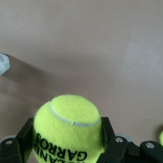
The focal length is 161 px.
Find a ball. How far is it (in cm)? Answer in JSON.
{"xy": [68, 129], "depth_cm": 11.8}
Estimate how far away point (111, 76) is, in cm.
47.7
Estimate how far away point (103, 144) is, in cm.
12.9
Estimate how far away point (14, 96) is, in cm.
53.7
